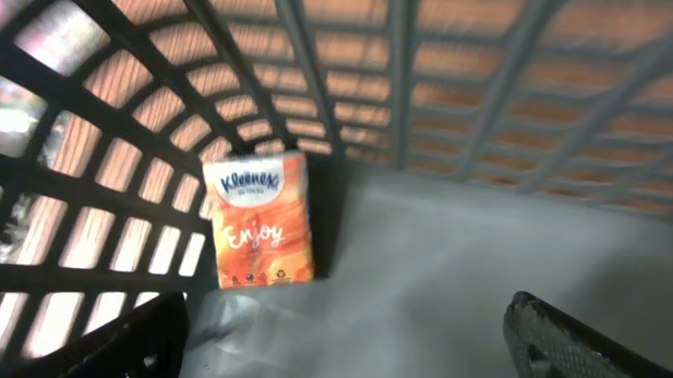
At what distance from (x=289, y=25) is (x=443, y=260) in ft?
0.537

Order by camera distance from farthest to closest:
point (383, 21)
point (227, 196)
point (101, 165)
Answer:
point (227, 196)
point (101, 165)
point (383, 21)

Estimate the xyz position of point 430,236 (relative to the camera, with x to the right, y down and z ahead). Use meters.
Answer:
(0.060, 0.031, 0.225)

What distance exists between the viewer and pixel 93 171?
146 millimetres

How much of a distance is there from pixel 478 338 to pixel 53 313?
0.210m

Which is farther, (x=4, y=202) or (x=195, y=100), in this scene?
(x=195, y=100)

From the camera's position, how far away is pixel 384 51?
0.124 metres

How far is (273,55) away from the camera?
0.474ft

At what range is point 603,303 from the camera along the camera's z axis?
20.2 centimetres

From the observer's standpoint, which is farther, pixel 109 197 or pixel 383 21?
pixel 109 197

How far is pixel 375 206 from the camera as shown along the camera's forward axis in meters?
0.235

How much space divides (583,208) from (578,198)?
0.043ft

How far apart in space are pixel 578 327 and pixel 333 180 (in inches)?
7.14

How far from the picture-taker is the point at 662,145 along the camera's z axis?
0.427 ft

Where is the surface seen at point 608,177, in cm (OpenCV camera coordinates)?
(12.9, -0.6, 16.4)

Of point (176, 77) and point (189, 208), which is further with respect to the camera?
point (189, 208)

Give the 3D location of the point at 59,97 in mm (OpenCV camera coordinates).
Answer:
(-98, -33, 126)

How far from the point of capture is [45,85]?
0.121 m

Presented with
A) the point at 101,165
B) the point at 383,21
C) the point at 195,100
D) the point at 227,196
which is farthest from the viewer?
the point at 227,196

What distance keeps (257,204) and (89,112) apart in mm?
87

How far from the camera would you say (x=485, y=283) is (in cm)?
21.5

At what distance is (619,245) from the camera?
8.05 inches

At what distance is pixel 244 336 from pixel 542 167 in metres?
0.199
